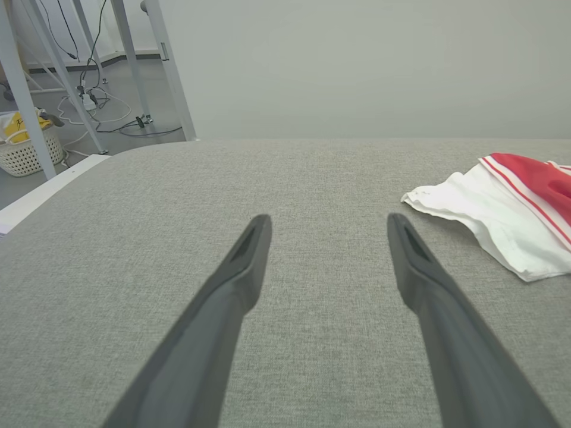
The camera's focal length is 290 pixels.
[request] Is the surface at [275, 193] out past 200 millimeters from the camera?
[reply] yes
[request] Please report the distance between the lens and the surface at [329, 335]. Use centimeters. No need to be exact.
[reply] approximately 18 centimeters
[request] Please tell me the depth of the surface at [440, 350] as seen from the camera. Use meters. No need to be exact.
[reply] approximately 0.06 meters
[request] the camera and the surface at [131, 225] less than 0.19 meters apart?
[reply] no
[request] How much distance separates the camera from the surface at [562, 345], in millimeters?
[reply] approximately 155 millimeters
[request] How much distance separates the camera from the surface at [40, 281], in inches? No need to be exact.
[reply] approximately 10 inches
